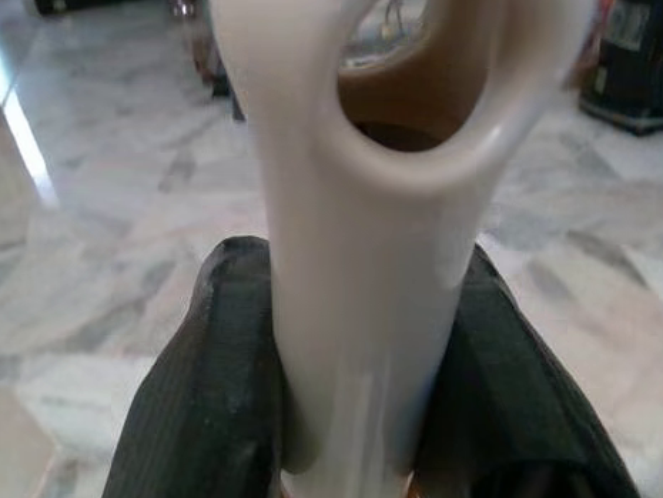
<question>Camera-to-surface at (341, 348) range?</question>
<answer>6.2cm.</answer>
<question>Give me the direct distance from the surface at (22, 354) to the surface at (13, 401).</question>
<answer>12.2cm.</answer>
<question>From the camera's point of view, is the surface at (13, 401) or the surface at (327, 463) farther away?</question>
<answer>The surface at (13, 401).</answer>
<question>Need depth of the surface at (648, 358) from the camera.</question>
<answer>108.0cm.</answer>
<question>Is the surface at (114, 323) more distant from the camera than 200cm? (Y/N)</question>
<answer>N.</answer>
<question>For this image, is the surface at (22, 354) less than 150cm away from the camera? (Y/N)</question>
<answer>Y.</answer>
